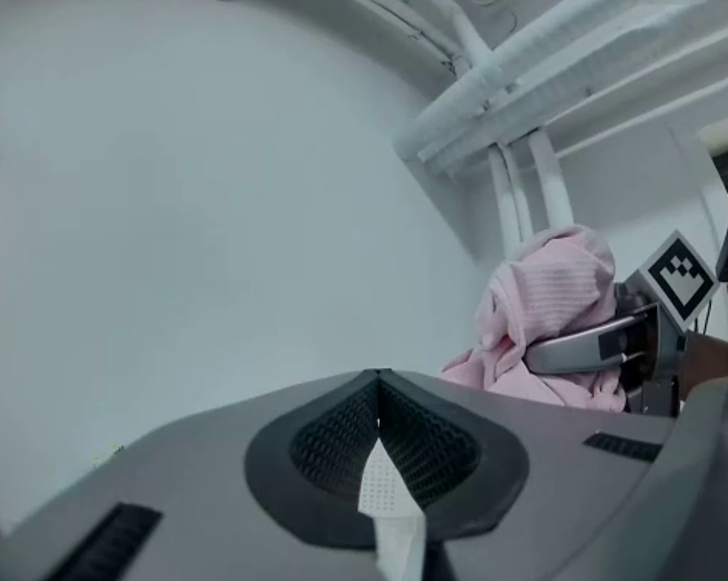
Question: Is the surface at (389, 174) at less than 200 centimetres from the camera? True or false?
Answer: True.

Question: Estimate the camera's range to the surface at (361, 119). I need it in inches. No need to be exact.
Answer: Around 34 inches.

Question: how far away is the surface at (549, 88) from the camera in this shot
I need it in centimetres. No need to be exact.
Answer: Around 48 centimetres.

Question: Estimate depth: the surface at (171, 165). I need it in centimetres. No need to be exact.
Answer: Around 50 centimetres.

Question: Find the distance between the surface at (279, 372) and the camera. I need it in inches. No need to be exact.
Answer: Around 24 inches.

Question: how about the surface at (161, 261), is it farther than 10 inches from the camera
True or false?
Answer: True.

